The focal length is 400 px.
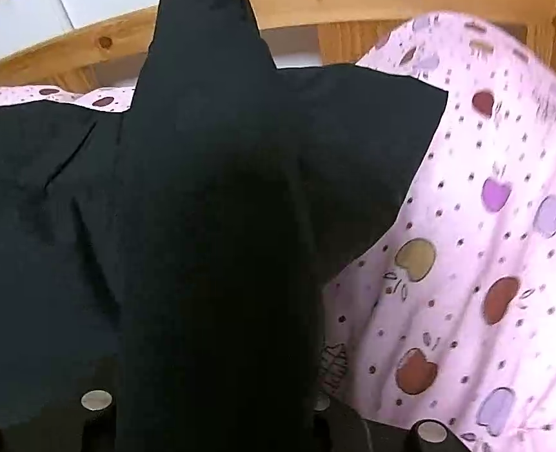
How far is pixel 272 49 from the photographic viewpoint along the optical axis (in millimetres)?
482

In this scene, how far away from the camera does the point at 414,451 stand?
0.236 ft

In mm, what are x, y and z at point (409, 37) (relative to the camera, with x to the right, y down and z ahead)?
(109, -144, 276)

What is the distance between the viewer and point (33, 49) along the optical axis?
457 millimetres

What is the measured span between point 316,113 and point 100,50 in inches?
16.04

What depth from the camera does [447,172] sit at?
182 millimetres

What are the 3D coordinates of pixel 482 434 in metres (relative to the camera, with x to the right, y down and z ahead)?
(0.077, 0.072, 0.115)

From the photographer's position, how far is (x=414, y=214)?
0.18 m

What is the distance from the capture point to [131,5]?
1.533ft

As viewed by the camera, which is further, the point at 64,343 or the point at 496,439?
the point at 64,343

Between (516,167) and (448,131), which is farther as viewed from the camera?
(448,131)

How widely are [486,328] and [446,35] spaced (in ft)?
0.71

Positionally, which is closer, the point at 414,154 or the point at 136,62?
the point at 414,154

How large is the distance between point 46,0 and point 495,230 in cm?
62.1

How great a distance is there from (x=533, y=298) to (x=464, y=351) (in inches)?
1.41

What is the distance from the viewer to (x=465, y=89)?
0.687 feet

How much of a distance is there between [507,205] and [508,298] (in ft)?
0.15

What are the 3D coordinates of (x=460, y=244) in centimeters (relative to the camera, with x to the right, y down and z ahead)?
(8.1, 0.8, 16.2)

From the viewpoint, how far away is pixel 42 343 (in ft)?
0.44

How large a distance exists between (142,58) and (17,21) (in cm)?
24.2

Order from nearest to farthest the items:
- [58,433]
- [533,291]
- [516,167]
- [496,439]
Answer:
1. [58,433]
2. [496,439]
3. [533,291]
4. [516,167]

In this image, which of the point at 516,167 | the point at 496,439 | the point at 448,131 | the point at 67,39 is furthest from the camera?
the point at 67,39

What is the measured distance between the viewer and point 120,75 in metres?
0.52
